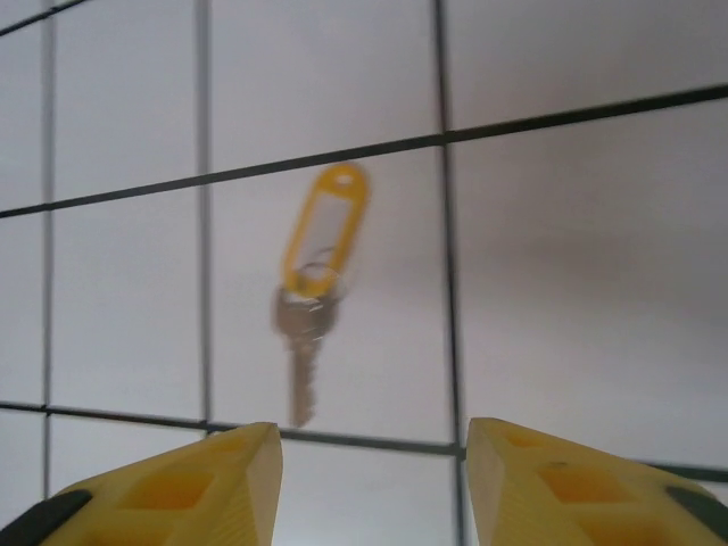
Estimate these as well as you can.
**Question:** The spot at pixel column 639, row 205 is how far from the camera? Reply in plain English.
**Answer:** The spot at pixel column 639, row 205 lies at roughly 12.3 cm from the camera.

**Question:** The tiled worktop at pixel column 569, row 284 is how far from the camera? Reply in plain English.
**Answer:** The tiled worktop at pixel column 569, row 284 lies at roughly 12.9 cm from the camera.

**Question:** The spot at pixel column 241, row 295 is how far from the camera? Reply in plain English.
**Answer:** The spot at pixel column 241, row 295 lies at roughly 17.4 cm from the camera.

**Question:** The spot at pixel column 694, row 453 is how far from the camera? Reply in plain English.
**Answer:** The spot at pixel column 694, row 453 lies at roughly 11.6 cm from the camera.

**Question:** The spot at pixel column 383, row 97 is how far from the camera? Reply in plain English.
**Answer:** The spot at pixel column 383, row 97 lies at roughly 15.4 cm from the camera.

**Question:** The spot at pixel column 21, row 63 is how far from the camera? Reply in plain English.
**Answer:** The spot at pixel column 21, row 63 lies at roughly 23.5 cm from the camera.

